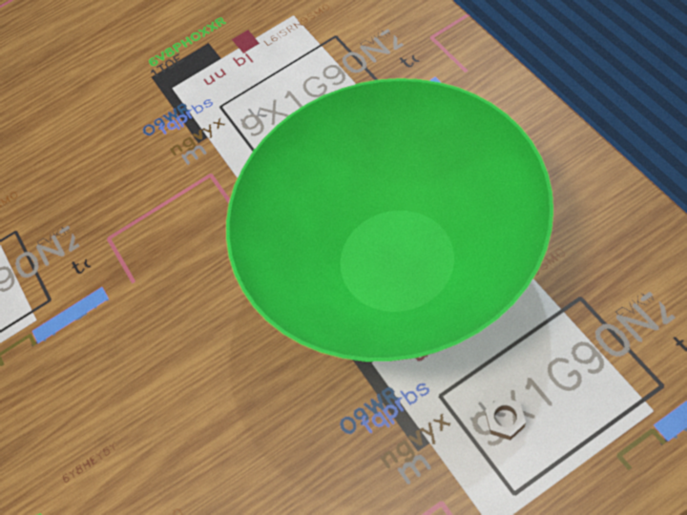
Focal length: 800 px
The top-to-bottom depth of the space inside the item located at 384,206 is 6 centimeters.
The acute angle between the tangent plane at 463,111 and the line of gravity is 30°.
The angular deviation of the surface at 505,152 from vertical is 33°.
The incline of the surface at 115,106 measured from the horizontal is 0°.
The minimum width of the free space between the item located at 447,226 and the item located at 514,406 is 4 centimeters.
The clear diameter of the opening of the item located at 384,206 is 18 centimeters.
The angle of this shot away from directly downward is 30°.
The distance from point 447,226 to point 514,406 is 12 centimeters.
